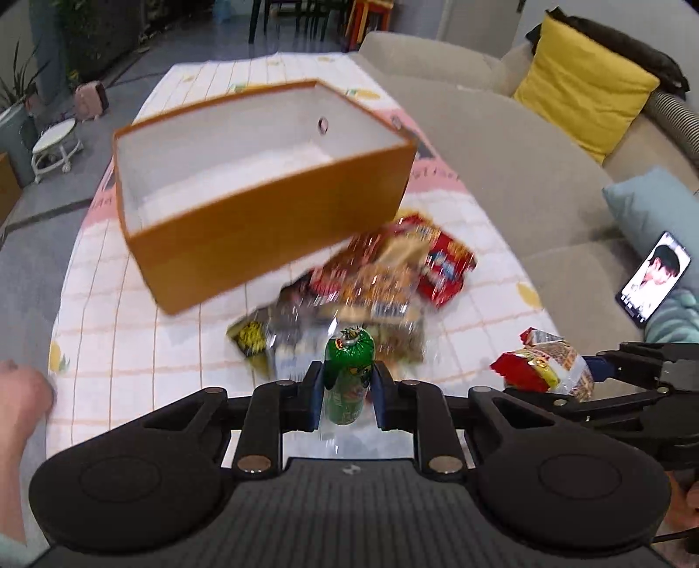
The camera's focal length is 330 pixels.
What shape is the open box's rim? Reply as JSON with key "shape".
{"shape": "rectangle"}

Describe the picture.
A black gripper holds a green wrapped item over a table with a checked cloth, an open box and a pile of snack packets, beside a beige sofa with cushions.

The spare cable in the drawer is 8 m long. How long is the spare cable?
The spare cable is 8 m long.

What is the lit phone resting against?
A blue cushion on the sofa

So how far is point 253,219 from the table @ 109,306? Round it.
Around 19 centimetres, point to point.

